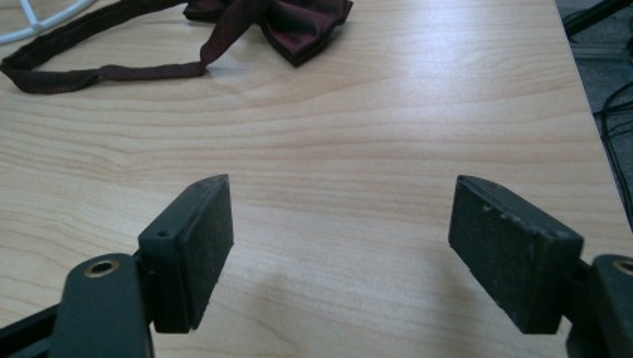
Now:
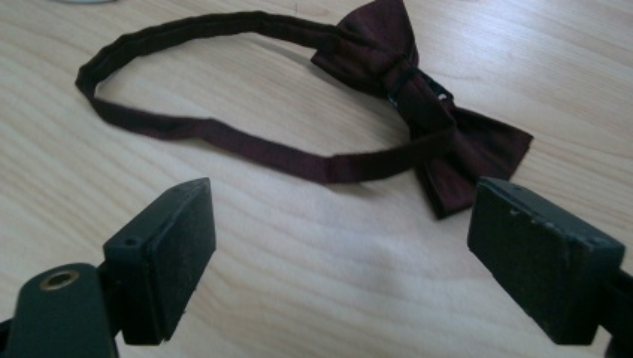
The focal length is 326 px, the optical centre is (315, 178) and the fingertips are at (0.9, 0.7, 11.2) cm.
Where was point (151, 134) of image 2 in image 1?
[65, 90]
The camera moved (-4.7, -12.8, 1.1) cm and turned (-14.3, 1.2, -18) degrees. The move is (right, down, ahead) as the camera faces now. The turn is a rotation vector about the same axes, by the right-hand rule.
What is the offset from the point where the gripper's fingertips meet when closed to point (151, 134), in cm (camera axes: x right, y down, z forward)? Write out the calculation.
Same point in image 1: (65, 90)
Lens distortion: small
Without the rotation = (65, 90) rotated by (14.3, -1.2, 18) degrees = (77, -98)
Parallax in y = -98 − 134 = -232 px
Pixels from centre = -98 − 178 = -276 px
Depth = (focal length × move down − pixels from centre × move ahead) / parallax = (326 × (-12.8) − (-276) × 1.1) / (-232) = (-4172.8 − (-303.6)) / (-232) = -3869.2 / (-232) = 16.7 cm
Right of the camera = (x − centre x) × depth / focal length = (151 − 315) × 16.7 / 326 = -8.4 cm
Down from the camera = (y − centre y) × depth / focal length = (134 − 178) × 16.7 / 326 = -2.3 cm
Offset = (right, down, depth) − fingertips = (-8.4, -2.3, 16.7) − (0.9, 0.7, 11.2) = (-9.3, -3.0, 5.5) cm
Between the fingers? no
